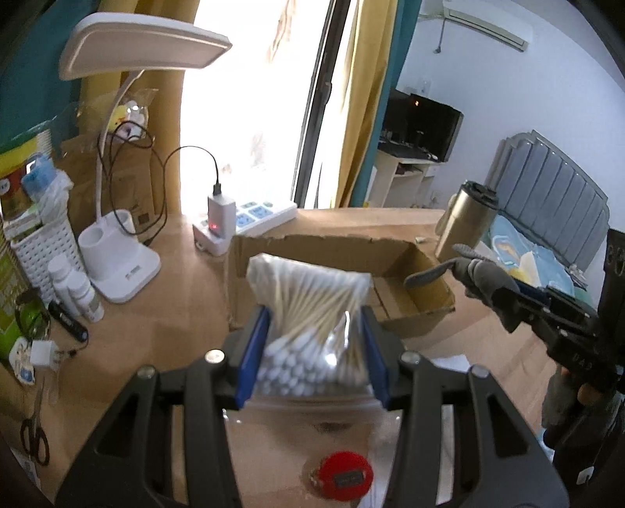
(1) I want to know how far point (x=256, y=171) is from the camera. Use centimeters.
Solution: 149.7 cm.
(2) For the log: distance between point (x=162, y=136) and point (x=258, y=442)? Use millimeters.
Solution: 502 mm.
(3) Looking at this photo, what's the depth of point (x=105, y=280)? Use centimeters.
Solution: 23.1 cm.
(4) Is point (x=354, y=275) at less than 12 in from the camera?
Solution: Yep.
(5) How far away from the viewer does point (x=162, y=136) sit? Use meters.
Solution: 0.360 m.
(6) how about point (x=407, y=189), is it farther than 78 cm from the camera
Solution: Yep.
